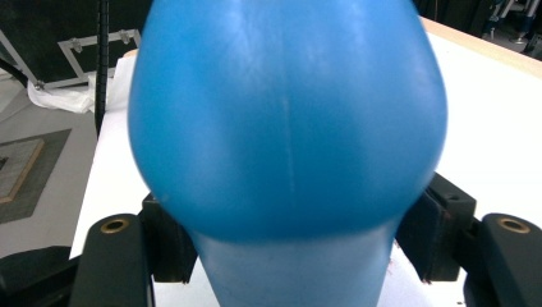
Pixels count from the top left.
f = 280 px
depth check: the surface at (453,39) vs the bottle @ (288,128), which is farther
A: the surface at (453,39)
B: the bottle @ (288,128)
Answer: A
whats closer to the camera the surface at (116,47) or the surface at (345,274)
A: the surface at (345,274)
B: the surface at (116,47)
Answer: A
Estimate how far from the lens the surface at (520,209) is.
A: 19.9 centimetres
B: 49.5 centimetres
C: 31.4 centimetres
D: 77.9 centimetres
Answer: A
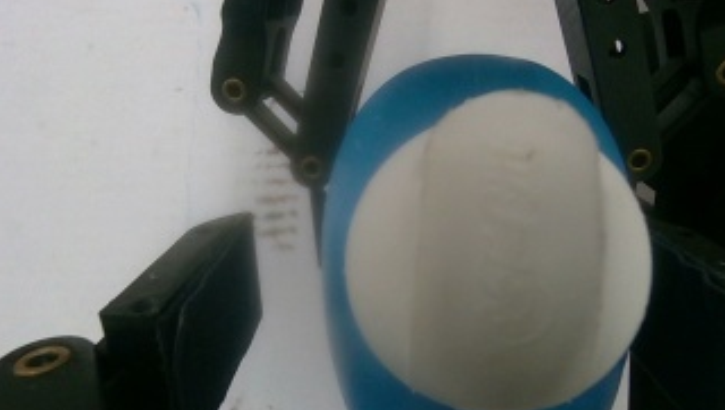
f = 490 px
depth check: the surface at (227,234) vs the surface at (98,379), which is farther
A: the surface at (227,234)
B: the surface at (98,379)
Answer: A
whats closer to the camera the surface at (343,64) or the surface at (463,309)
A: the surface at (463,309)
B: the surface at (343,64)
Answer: A
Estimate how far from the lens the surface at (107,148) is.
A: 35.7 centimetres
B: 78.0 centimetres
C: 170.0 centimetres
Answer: A
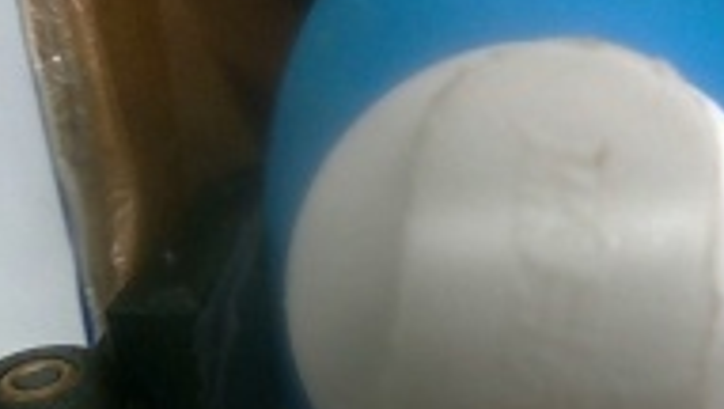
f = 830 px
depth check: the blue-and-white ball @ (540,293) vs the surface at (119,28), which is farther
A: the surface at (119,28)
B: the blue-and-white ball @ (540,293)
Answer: A
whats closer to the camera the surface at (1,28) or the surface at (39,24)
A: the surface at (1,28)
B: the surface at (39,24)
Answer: B
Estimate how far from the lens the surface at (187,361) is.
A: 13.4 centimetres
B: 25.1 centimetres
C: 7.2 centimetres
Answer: C
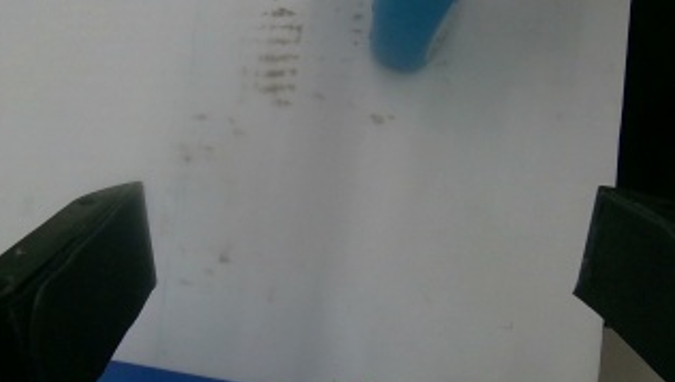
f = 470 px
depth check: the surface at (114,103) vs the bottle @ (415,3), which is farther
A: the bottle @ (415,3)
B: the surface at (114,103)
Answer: B
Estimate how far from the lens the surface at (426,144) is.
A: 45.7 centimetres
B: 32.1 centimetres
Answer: B
